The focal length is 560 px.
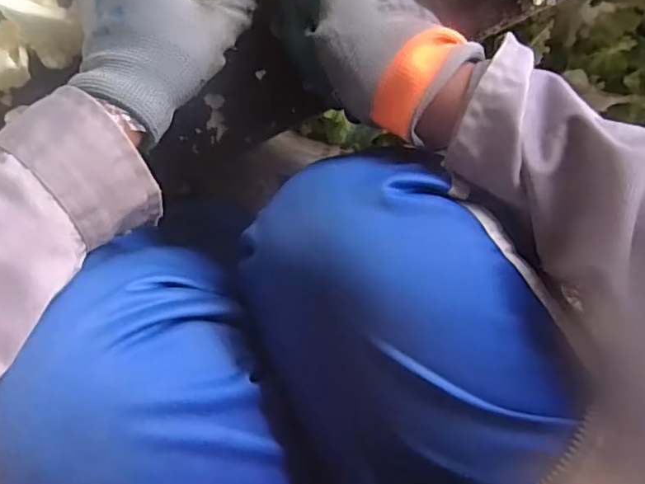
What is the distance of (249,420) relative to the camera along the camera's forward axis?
12.23 inches

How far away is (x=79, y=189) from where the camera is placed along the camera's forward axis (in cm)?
28.1

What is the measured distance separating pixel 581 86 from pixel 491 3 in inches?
10.30

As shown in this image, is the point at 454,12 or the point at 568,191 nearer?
the point at 568,191

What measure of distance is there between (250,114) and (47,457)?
0.784ft

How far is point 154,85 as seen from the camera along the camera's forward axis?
0.963ft

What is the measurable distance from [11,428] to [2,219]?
0.306 feet

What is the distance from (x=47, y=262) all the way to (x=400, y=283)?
16.8 centimetres

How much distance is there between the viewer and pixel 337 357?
0.955ft

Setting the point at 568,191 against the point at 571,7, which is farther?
the point at 571,7

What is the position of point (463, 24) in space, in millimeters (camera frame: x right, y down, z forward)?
(97, -150, 370)

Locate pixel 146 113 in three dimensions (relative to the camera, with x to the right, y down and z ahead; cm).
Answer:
(-9.5, -7.0, 29.5)

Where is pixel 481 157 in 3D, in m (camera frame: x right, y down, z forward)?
(0.075, -0.041, 0.265)

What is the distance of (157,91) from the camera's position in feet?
0.970

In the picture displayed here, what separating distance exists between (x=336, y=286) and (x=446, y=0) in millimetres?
222

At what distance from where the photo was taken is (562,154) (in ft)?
0.865

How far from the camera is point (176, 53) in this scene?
0.974 ft

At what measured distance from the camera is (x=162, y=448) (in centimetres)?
28.2

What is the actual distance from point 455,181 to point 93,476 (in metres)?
0.219

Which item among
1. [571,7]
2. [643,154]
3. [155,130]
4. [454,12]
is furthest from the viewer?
[571,7]

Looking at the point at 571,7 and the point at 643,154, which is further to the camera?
the point at 571,7

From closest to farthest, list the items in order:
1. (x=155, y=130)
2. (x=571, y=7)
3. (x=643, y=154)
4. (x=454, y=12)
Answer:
(x=643, y=154) < (x=155, y=130) < (x=454, y=12) < (x=571, y=7)

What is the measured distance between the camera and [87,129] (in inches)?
10.96
